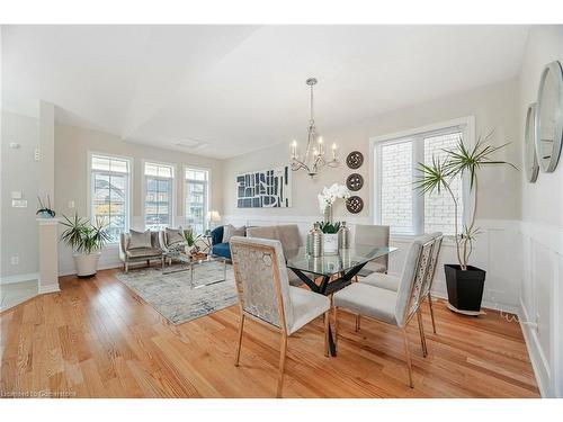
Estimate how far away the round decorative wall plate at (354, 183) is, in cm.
363.9
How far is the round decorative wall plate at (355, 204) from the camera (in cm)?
364.1
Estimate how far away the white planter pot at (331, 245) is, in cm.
218.0
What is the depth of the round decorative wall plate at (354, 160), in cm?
366.1
